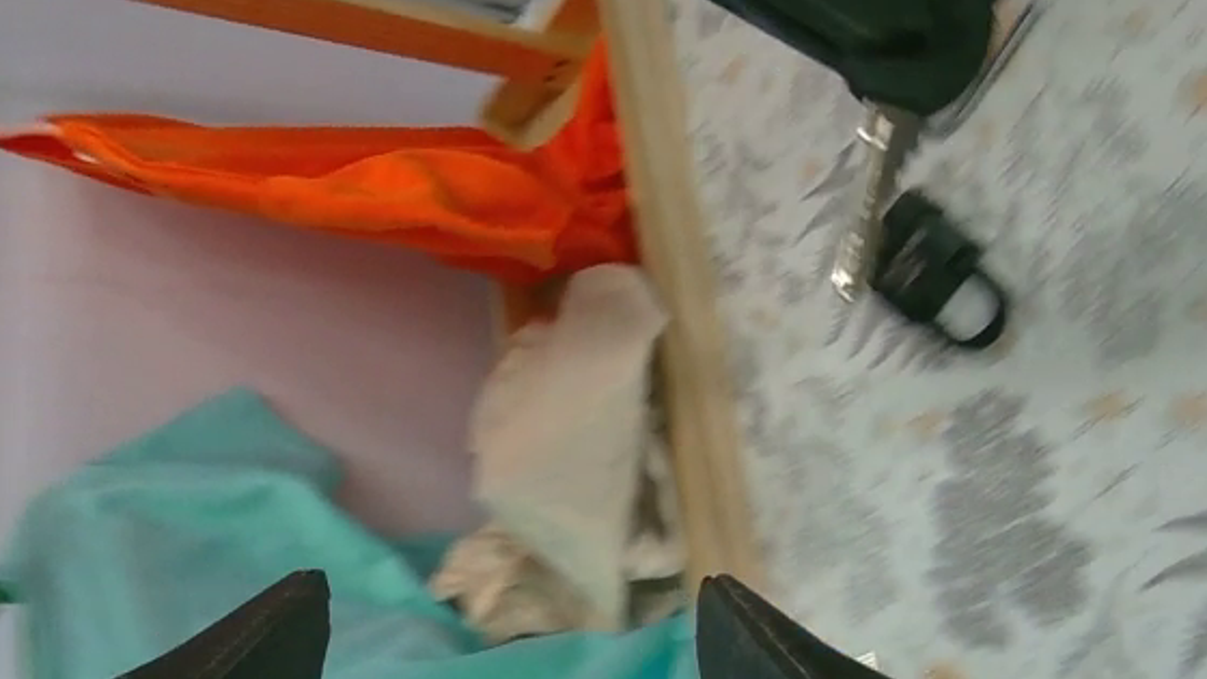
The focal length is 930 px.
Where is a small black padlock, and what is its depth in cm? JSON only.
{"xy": [923, 274], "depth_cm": 46.9}
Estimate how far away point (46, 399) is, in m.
0.69
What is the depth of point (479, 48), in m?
0.76
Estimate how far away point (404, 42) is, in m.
0.74
